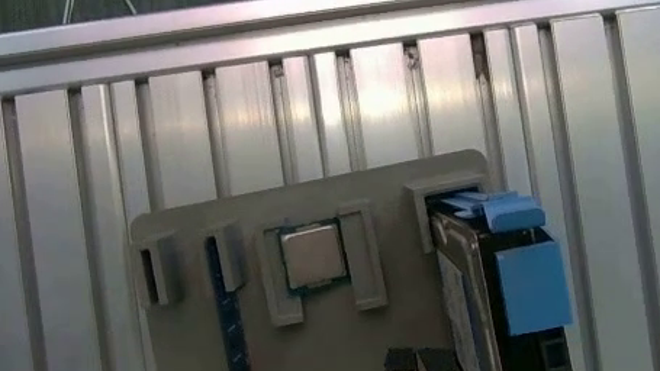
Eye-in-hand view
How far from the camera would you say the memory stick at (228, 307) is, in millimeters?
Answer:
310 millimeters
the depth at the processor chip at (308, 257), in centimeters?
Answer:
31.5 centimeters
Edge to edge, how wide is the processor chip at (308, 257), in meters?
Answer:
0.032 meters
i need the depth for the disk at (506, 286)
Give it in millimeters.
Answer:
175 millimeters
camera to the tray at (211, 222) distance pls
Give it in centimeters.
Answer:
32.5 centimeters
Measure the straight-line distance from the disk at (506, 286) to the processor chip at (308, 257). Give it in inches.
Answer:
6.3 inches
